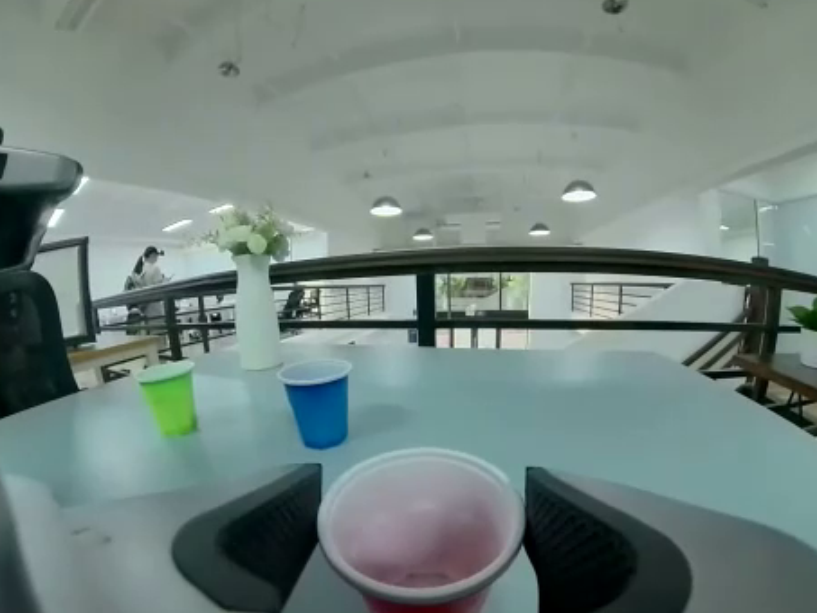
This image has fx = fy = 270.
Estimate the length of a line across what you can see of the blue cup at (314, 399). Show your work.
Physical size ≈ 9.1 cm
Edge pixels: (314, 361), (314, 448)
Apparent size = 448 - 361 = 87 px
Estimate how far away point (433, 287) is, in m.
0.87
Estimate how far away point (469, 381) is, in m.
0.46
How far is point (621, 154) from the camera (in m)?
3.65
